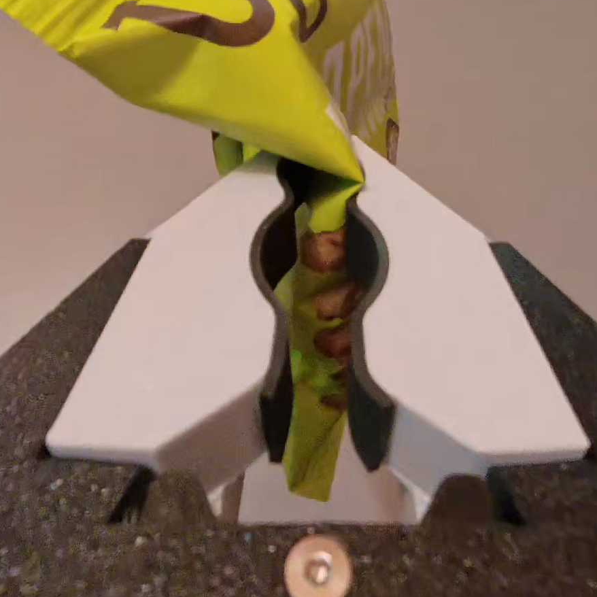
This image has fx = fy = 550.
I'd like to know the distance between the spot at (48,336) and the spot at (135,421).
A. 3.9 centimetres
B. 2.1 centimetres
C. 7.0 centimetres
B
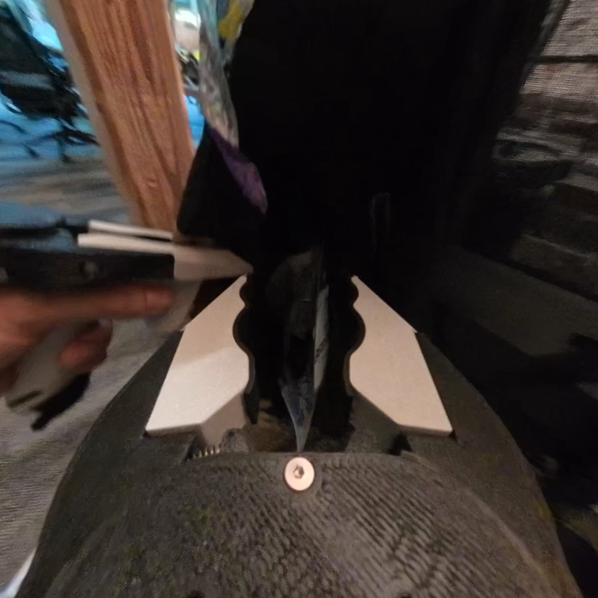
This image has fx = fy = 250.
I'd like to know the distance between the spot at (539,411) and the spot at (594,242).
A. 18.2 centimetres
B. 26.8 centimetres
A
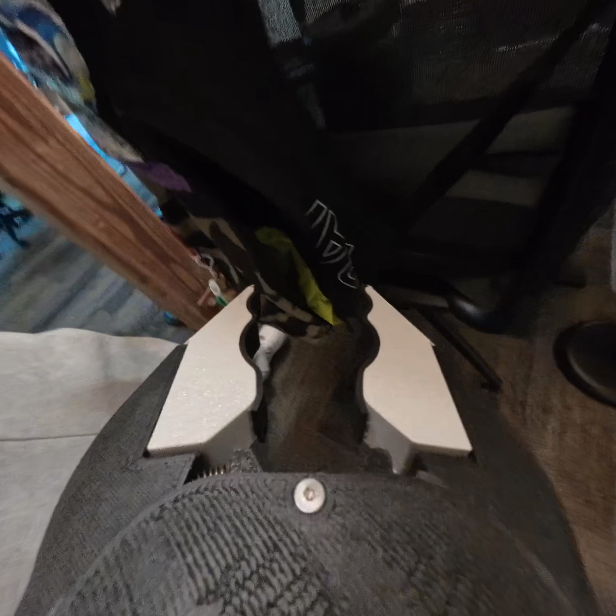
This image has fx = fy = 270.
I'd like to know the distance between the spot at (132,321) and the spot at (535,346).
A. 316.5 centimetres
B. 169.9 centimetres
C. 589.6 centimetres
D. 91.2 centimetres
B
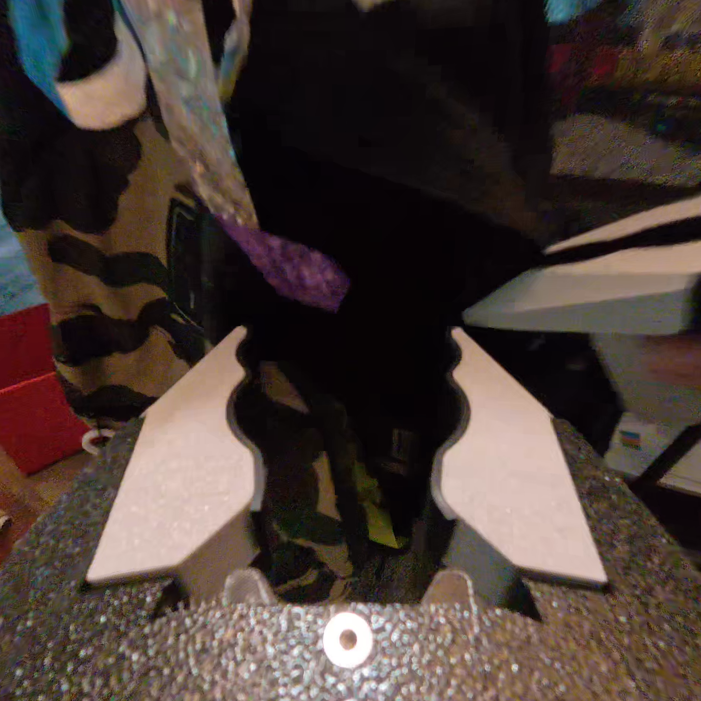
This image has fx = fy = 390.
I'd like to know the distance between the spot at (279,232) and the spot at (308,558).
A. 33.4 centimetres
B. 5.2 centimetres
C. 18.0 centimetres
D. 9.7 centimetres
C
